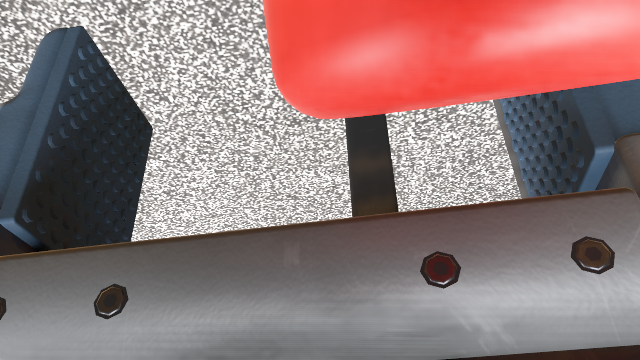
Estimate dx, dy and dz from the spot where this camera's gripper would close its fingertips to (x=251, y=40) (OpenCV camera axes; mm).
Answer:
(-166, -314, 1150)

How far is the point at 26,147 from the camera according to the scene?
0.322 ft

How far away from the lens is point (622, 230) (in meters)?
0.062

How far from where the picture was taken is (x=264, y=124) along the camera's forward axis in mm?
1542

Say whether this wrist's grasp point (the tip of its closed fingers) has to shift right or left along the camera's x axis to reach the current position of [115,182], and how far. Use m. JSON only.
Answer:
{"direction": "left", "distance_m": 0.045}

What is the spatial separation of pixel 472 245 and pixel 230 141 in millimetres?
1573

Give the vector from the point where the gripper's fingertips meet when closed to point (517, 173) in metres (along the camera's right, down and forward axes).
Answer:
(0.178, 0.025, 0.326)

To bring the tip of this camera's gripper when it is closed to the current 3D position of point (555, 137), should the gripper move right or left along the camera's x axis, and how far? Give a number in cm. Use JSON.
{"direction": "right", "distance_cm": 4.6}

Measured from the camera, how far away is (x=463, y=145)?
1.655m

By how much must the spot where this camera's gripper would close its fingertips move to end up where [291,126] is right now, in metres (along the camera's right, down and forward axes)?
(-0.082, -0.130, 1.425)

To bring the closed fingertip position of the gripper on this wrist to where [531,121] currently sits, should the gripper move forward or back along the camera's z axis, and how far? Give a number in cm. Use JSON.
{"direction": "back", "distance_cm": 2.2}

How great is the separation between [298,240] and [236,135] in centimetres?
153.9

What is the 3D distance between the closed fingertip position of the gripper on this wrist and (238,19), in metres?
1.167

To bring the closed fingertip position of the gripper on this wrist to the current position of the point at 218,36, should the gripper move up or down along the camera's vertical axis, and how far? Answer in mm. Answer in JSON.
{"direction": "up", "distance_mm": 321}

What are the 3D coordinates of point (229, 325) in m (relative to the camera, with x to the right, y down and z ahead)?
(-0.011, 0.018, 0.064)

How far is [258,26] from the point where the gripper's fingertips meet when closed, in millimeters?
1175

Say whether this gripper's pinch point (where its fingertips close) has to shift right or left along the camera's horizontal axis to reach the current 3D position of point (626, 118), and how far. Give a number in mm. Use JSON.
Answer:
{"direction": "right", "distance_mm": 50}

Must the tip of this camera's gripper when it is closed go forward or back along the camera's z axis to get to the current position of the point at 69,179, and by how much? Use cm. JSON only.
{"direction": "back", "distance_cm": 2.3}

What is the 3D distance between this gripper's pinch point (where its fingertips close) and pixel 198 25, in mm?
1194
